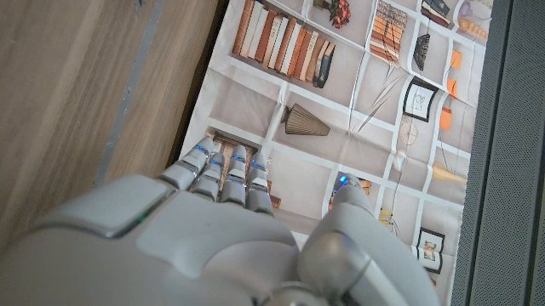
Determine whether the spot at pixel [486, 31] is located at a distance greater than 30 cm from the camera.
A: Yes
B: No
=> A
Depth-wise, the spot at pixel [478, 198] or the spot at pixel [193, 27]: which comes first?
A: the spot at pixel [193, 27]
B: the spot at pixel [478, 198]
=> A
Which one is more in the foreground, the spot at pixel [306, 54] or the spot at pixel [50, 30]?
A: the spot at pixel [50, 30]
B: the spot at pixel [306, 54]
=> A
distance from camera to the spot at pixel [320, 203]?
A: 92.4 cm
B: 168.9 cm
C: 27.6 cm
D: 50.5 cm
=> D
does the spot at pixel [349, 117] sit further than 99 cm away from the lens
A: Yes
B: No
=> B
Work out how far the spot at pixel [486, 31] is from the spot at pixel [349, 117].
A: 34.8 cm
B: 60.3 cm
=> B
